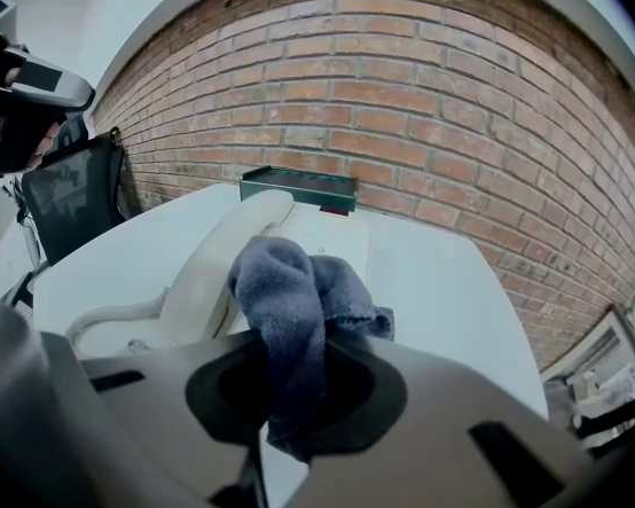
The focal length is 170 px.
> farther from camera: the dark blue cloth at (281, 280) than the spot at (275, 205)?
no
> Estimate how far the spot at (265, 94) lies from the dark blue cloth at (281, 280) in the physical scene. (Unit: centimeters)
51.5 cm
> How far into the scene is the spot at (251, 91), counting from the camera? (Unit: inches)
13.3 in
